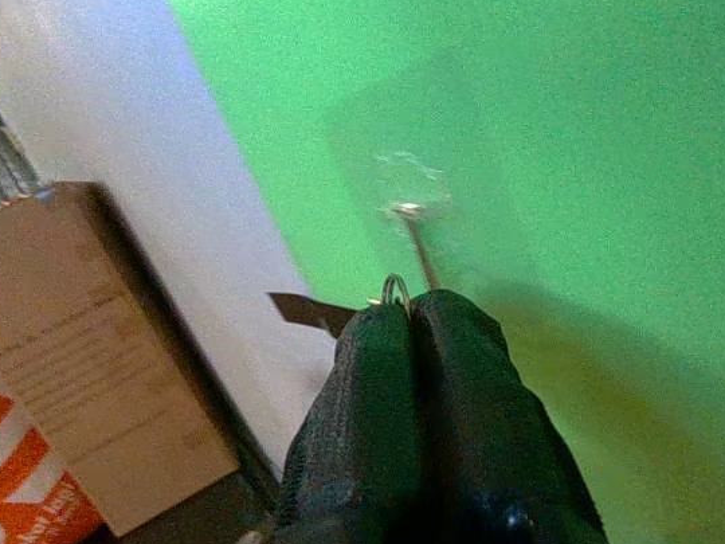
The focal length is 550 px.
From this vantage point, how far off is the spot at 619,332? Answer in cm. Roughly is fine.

Close to 8 centimetres.

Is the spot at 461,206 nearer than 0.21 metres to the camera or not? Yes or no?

yes

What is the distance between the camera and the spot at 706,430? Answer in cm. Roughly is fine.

8 centimetres from the camera.

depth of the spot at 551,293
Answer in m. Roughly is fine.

It's 0.09 metres away.

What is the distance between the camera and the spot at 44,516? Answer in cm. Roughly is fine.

It's 66 centimetres away.

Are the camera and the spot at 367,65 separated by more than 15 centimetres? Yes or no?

no

